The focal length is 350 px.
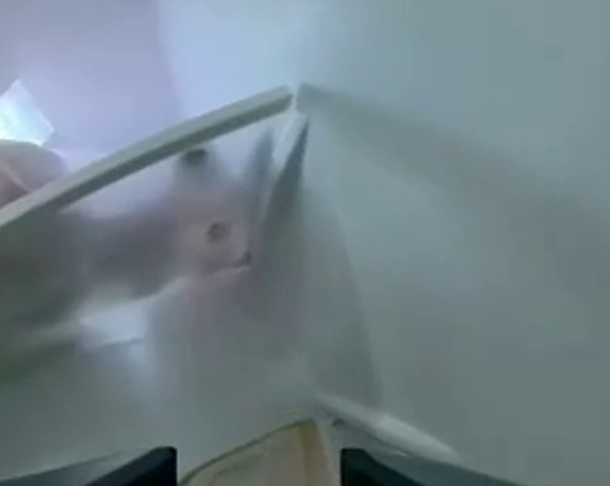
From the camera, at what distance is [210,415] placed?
0.340 m

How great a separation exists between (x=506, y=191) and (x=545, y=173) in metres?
0.012

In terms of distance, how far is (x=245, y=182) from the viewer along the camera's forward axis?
20.9 cm

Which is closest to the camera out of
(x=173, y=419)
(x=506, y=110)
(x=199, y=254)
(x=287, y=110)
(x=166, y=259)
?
(x=506, y=110)

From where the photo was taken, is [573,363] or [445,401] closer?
[573,363]

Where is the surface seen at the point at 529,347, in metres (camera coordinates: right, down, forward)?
(0.065, 0.028, 0.090)

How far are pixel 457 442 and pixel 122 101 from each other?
16.10 inches

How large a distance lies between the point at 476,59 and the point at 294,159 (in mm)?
112

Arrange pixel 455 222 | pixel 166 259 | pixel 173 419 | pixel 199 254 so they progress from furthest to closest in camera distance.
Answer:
pixel 173 419, pixel 199 254, pixel 166 259, pixel 455 222

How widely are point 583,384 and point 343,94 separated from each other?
11.7cm

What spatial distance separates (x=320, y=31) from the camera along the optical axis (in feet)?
0.385

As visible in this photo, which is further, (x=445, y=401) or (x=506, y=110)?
(x=445, y=401)

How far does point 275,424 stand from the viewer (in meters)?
0.347

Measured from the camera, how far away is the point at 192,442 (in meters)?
0.327

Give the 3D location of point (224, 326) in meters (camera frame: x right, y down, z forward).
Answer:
(-0.088, 0.092, 0.370)

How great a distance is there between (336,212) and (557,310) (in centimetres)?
10.5

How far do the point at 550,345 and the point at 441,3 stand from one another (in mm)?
90

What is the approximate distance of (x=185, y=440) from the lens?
1.070ft

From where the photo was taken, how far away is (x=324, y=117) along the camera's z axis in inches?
5.53

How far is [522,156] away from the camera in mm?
74

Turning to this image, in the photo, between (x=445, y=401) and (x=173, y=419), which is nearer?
(x=445, y=401)

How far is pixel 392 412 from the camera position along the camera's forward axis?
196 millimetres

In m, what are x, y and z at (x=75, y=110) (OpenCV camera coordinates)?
(-0.229, -0.143, 0.308)
